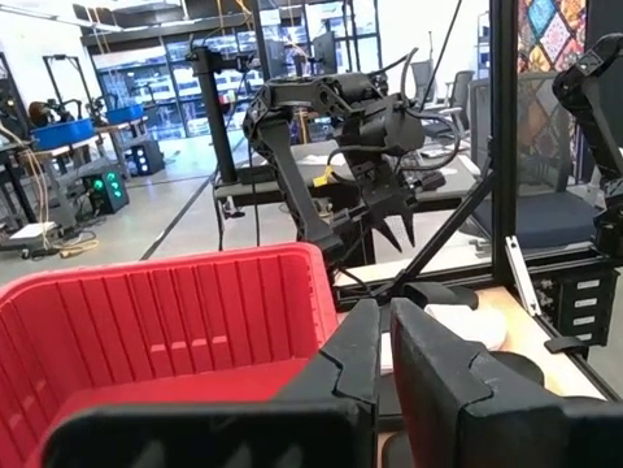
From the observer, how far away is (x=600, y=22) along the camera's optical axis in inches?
113.15

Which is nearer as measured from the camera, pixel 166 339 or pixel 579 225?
pixel 166 339

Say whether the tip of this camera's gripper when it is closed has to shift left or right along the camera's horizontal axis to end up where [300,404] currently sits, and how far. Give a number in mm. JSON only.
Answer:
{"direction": "left", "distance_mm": 20}

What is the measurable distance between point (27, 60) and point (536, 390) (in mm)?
5879

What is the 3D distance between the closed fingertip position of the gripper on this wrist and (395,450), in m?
0.463

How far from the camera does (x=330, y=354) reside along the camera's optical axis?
0.241 ft

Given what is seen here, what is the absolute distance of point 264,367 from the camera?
0.700 meters

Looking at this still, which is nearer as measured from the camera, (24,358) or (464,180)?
(24,358)

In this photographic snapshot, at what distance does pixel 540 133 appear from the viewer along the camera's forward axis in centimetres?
206.0

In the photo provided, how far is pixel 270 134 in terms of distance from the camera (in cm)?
78.0

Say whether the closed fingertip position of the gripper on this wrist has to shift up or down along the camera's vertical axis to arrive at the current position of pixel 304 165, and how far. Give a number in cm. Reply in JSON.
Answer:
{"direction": "up", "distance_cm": 23.9}

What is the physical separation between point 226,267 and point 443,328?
57.7cm

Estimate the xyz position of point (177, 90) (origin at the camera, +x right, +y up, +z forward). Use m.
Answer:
(-1.654, 1.775, 5.340)

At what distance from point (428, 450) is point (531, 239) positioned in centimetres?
184.9

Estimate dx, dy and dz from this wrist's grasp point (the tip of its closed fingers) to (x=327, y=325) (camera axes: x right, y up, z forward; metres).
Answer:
(-0.001, -0.076, 0.333)

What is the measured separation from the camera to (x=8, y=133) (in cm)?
381.1

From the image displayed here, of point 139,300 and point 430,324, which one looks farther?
point 139,300

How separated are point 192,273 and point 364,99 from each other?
1.170 ft

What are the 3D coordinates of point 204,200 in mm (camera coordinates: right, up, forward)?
(-1126, 349, 4550)

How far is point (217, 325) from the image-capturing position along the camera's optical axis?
67.4 centimetres

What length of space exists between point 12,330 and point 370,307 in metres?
0.644

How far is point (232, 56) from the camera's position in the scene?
1317 mm

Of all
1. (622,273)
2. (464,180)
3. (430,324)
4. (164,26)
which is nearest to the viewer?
(430,324)

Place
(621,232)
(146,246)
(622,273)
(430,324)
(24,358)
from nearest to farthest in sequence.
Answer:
(430,324), (24,358), (621,232), (622,273), (146,246)

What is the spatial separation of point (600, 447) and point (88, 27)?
6334 mm

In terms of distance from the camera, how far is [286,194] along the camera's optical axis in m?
0.805

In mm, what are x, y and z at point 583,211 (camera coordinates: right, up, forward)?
(1217, 102, 1783)
